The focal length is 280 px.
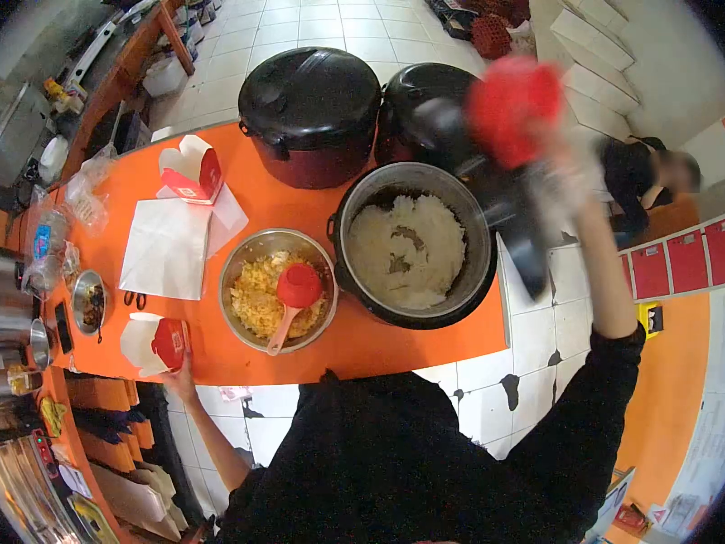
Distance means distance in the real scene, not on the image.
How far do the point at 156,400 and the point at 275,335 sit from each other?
1314 mm

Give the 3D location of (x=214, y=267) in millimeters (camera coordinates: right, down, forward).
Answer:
(-326, -9, 556)

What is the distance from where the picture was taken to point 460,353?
59.4cm

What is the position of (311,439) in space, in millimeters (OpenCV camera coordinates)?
(-61, 207, 294)

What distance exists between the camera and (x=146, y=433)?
938mm

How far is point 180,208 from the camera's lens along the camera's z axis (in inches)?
22.07

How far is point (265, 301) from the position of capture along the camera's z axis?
52.5cm

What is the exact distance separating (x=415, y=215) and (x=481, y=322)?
0.29m

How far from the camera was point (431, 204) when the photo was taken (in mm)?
515

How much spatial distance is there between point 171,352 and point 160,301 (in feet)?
0.55

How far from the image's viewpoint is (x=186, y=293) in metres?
0.54

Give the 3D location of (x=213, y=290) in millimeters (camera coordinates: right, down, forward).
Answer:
(-326, 42, 548)

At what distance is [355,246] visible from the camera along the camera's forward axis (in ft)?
1.57

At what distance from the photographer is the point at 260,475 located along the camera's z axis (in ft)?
0.83

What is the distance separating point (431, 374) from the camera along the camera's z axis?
141.7 cm
